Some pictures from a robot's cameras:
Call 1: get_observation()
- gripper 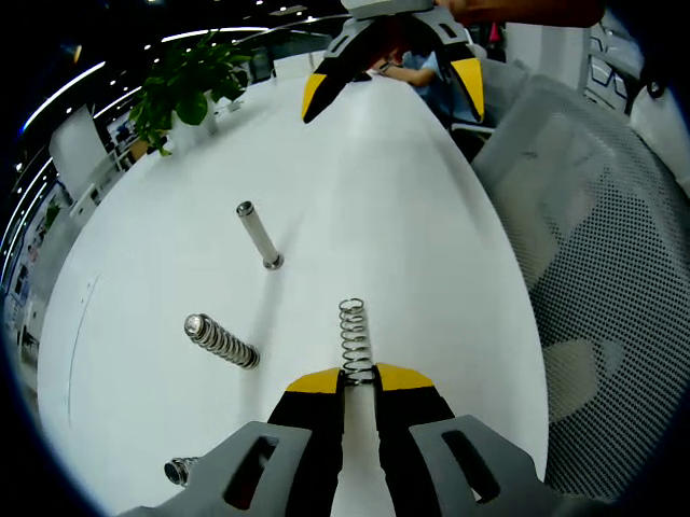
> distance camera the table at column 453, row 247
About 17.1 centimeters from the camera.
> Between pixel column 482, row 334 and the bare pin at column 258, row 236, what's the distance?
Best guess: 16.4 centimeters.
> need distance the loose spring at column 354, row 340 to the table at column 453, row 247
Straight line: 10.6 centimeters.
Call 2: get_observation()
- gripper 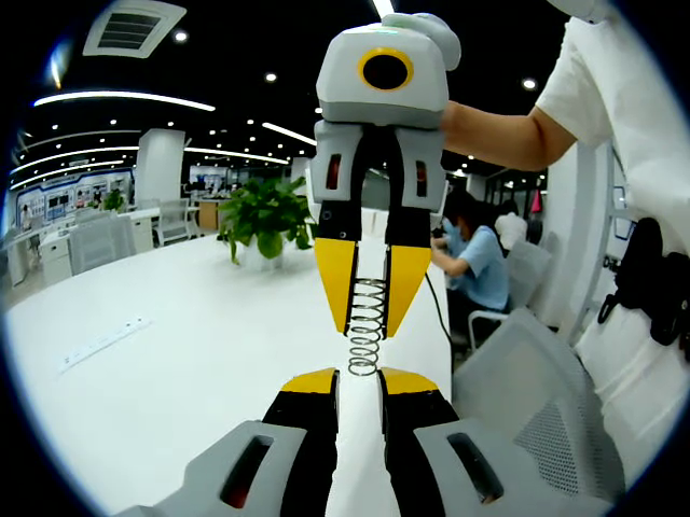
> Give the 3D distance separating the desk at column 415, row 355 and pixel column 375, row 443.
The distance is about 20.1 centimeters.
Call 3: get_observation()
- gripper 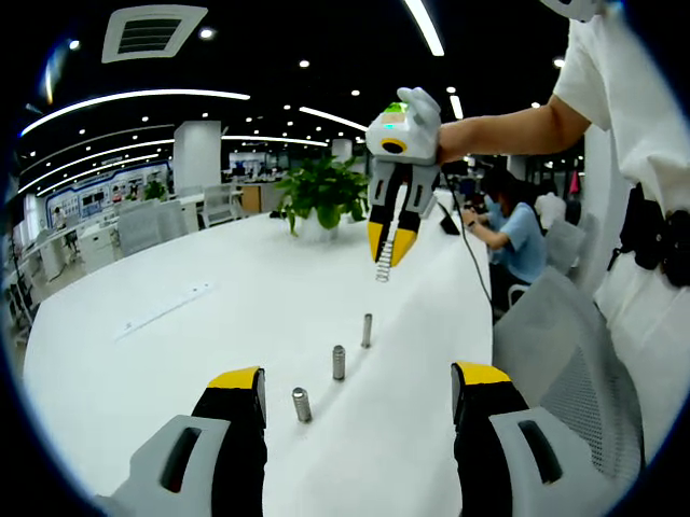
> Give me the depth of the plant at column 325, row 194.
Around 67.6 centimeters.
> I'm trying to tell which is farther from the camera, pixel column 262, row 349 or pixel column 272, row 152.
That's pixel column 272, row 152.
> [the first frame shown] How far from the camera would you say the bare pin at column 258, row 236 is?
Maybe 14.5 centimeters.
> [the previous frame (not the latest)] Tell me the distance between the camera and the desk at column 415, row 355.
That's 38.6 centimeters.
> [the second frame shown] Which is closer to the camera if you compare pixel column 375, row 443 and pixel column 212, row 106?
Pixel column 375, row 443 is closest.
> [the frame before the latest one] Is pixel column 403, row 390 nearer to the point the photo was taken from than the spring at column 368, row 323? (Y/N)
Y
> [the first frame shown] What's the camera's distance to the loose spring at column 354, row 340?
13.4 centimeters, roughly.
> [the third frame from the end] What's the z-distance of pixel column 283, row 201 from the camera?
Depth: 22.2 centimeters.
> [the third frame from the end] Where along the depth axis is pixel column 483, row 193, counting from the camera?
Close to 21.0 centimeters.
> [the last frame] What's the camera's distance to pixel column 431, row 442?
I'd estimate 18.4 centimeters.
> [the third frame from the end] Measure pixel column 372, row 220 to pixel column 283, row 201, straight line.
They're about 9.7 centimeters apart.
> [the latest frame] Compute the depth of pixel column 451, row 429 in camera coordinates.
About 19.6 centimeters from the camera.
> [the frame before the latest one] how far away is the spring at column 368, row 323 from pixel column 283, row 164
About 651.5 centimeters, straight-line.
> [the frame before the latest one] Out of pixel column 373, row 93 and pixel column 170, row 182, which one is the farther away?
Pixel column 170, row 182 sits farther back.
